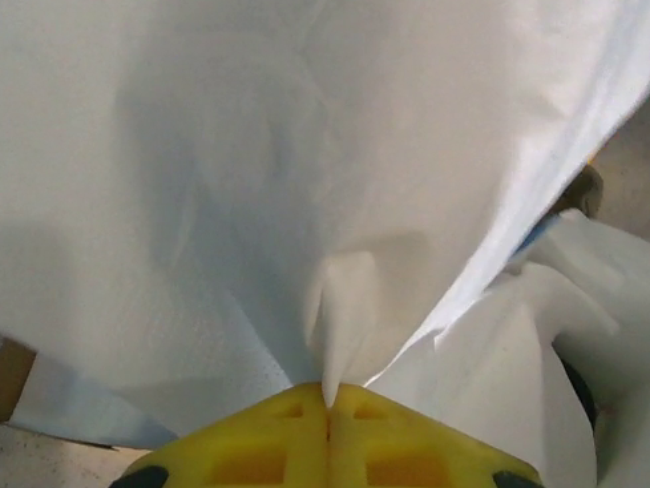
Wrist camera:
i need the depth for the point at (145,41)
(in cm)
14.8
Please estimate how far the point at (560,330) lies from the point at (636,395). (in cm)
7.8
Based on this photo, what's the distance between the point at (644,174) and the point at (154,56), in cm?
66.0
If you measured from the camera, would the point at (154,56) or the point at (560,330) be closer?
point at (154,56)
